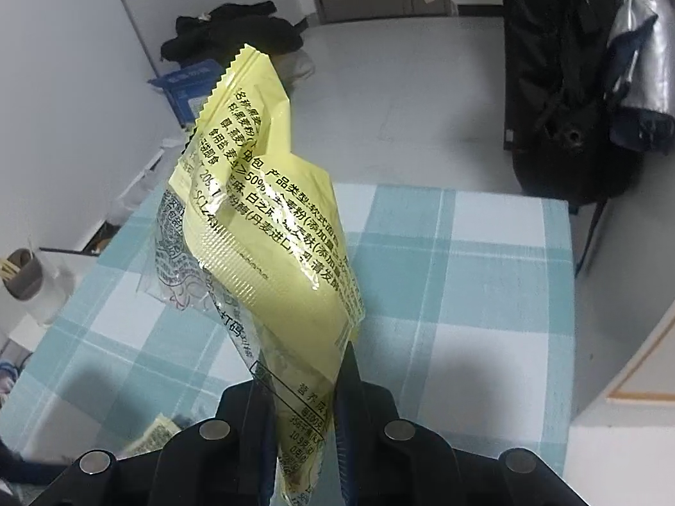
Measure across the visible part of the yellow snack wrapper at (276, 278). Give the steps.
Real size ≈ 3.6 cm
Edges: (215, 303), (345, 252)
Size in the image = √((345 - 215)² + (303 - 252)²) = 140 px
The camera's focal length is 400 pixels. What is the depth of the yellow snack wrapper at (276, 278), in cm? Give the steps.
Depth = focal length · real size / size in the image = 400 · 3.6 / 140 = 10.3 cm
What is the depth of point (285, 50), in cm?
136.9
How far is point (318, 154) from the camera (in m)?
1.19
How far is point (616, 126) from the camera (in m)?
0.28
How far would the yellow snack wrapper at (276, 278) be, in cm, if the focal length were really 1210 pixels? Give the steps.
Depth = focal length · real size / size in the image = 1210 · 3.6 / 140 = 31.1 cm
